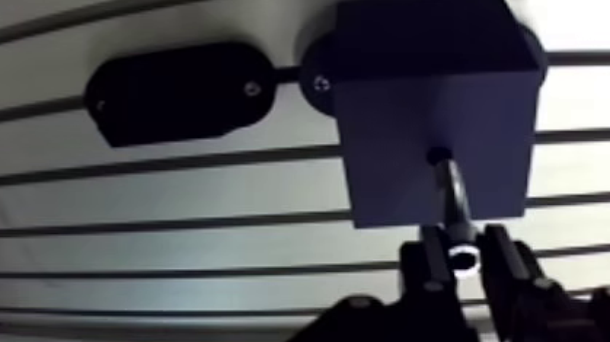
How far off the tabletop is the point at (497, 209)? 7.0 cm.
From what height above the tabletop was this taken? 23.3 cm.
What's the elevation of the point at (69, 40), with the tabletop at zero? 0.0 cm.
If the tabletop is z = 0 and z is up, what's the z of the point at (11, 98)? 0.0 cm.
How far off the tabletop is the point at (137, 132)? 2.2 cm.
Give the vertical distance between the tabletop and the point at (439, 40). 4.5 cm.
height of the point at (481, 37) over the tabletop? 4.4 cm.
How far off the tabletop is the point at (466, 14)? 2.3 cm.
